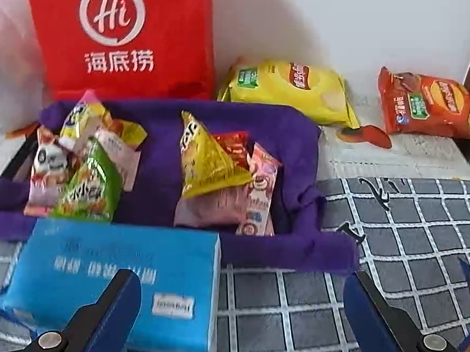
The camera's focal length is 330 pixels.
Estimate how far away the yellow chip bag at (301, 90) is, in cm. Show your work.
True size ≈ 16.5 cm
Opposite edges: (231, 74), (348, 102)
Size in the image = √((348 − 231)² + (102 − 74)²) = 120 px
Distance = focal length × true size ÷ size in the image = 330 × 16.5 ÷ 120 = 45.4 cm
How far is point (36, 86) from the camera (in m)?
0.395
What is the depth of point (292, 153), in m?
0.351
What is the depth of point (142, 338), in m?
0.182
